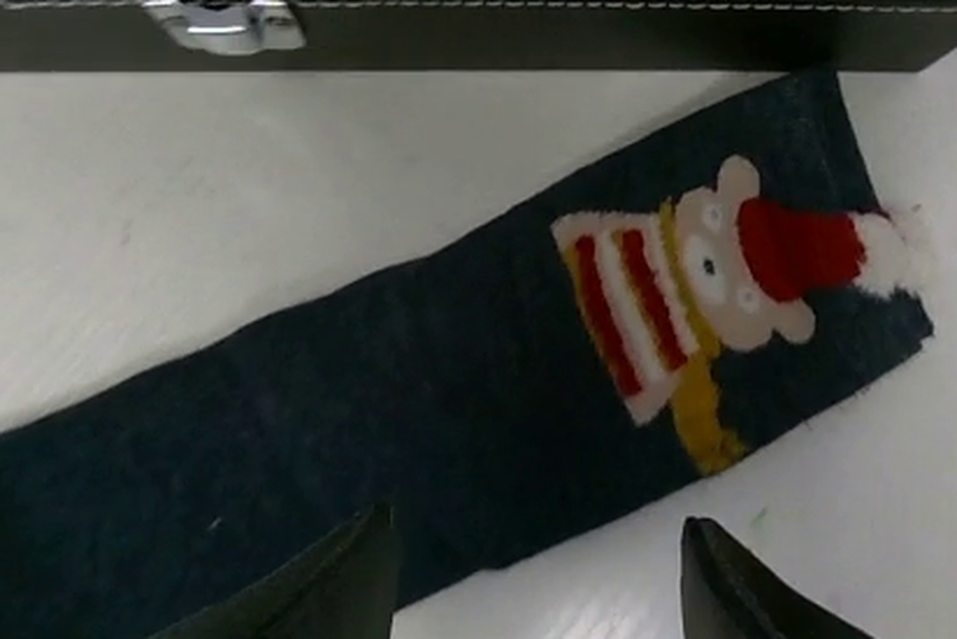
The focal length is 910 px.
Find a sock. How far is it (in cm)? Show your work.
Location: (516, 384)
Edge pixels: (354, 284), (486, 569)
Size in the image = √((486 - 354)² + (569 - 284)²) = 314 px
Physical size ≈ 7.6 cm
Distance = focal length · physical size / size in the image = 910 · 7.6 / 314 = 22.0 cm
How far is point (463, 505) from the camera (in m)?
0.222
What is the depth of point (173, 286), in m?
0.222
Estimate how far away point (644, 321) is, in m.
0.225
